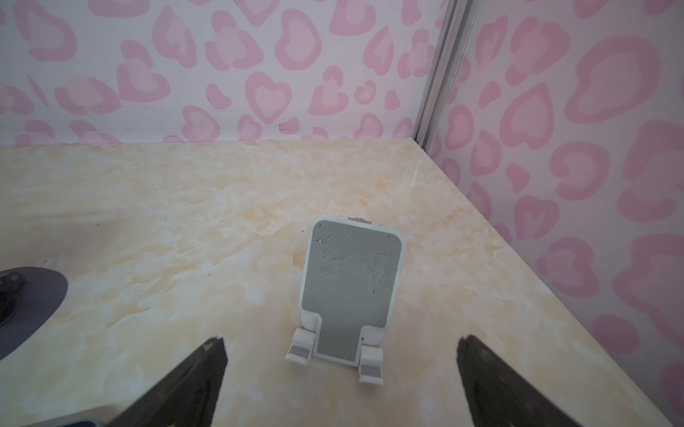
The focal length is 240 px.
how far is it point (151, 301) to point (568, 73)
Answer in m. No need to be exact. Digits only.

0.46

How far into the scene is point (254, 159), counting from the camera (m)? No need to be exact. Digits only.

0.36

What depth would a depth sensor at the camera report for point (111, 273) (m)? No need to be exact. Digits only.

0.21

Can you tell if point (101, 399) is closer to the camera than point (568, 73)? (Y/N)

Y.

